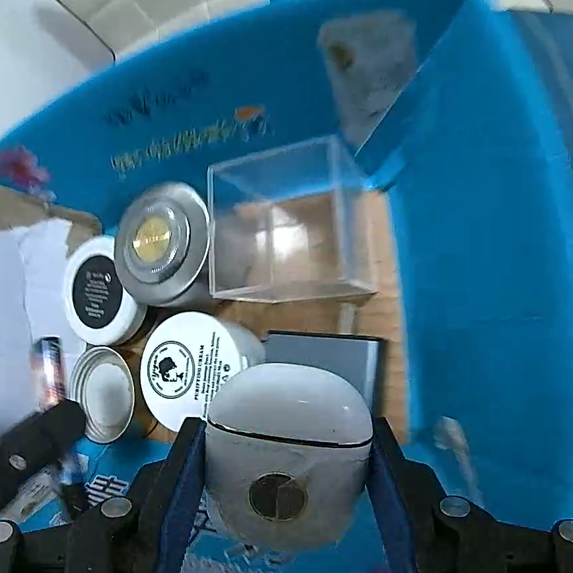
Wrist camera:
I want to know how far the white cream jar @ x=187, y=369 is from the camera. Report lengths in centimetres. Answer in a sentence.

Seen from the camera, the white cream jar @ x=187, y=369 lies at a depth of 23.4 centimetres.

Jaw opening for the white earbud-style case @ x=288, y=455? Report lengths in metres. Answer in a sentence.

For the white earbud-style case @ x=288, y=455, the width is 0.043 metres.

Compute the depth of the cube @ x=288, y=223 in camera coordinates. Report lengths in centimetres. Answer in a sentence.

The camera is separated from the cube @ x=288, y=223 by 25.2 centimetres.

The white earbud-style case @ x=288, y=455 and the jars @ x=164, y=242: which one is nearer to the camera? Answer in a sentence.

In the comparison between the white earbud-style case @ x=288, y=455 and the jars @ x=164, y=242, the closer to the camera is the white earbud-style case.

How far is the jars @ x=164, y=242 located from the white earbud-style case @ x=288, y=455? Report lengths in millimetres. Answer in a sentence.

The jars @ x=164, y=242 and the white earbud-style case @ x=288, y=455 sit about 164 millimetres from each other.

